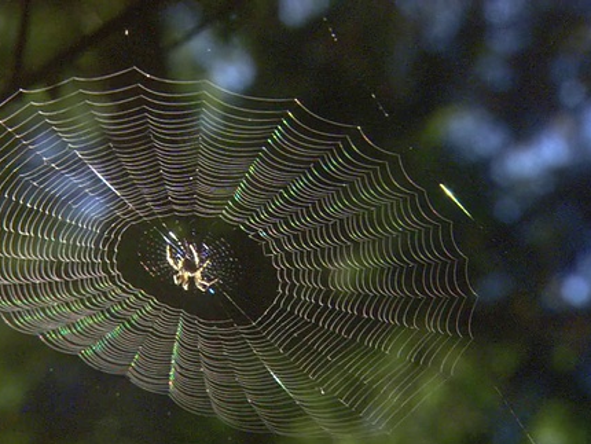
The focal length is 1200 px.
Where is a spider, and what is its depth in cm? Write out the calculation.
Position in the image: (188, 268)
Edges: (166, 245), (206, 289)
Size in pixels = √((206 - 166)² + (289 - 245)²) = 59 px
Real size ≈ 2.4 cm
Distance from the camera = focal length · real size / size in pixels = 1200 · 2.4 / 59 = 48.8 cm
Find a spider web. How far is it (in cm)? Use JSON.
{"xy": [260, 226], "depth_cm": 46.1}
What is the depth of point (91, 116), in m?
0.431
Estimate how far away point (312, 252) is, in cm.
48.6
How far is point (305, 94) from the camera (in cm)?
45.4
